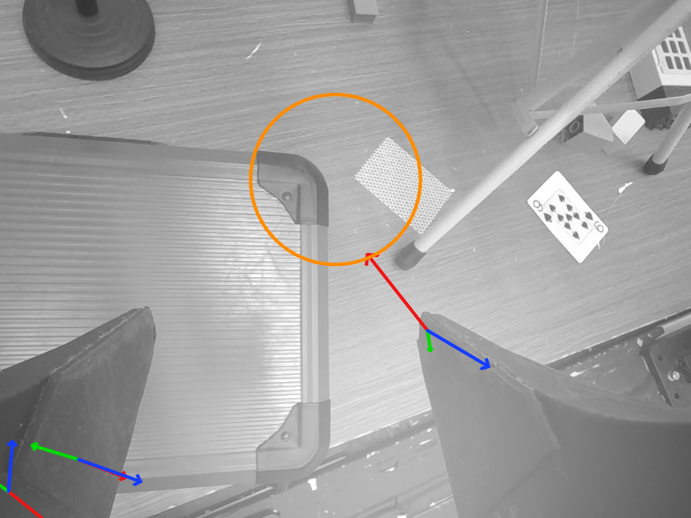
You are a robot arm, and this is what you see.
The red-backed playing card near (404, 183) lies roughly 34.8 centimetres from the fingertips.
